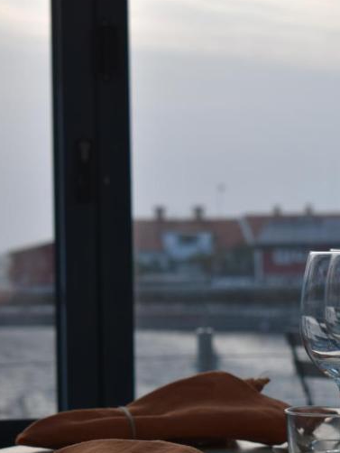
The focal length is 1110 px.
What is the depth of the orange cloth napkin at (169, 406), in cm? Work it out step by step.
Edge pixels: (18, 435), (287, 433)
Physical span ≈ 35.9 cm
Span in the image = √((287 - 18)² + (435 - 433)²) = 269 px
Depth = focal length · physical span / span in the image = 1110 · 35.9 / 269 = 148.1 cm
